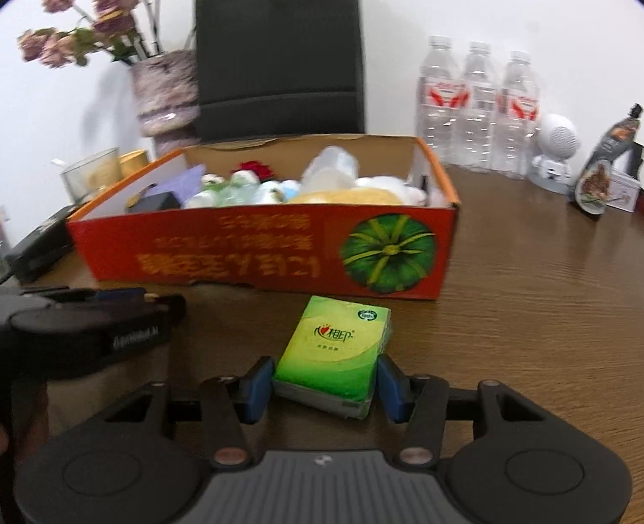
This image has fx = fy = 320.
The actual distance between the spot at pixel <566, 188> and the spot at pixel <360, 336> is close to 49.7 cm.
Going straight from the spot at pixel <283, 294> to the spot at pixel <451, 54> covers 44.0 cm.
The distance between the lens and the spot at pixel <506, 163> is 45.0 cm.
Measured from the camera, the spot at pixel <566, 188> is 40.1 cm away.
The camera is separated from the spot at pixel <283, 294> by 21.7 cm.
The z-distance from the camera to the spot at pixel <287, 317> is 19.9 cm.
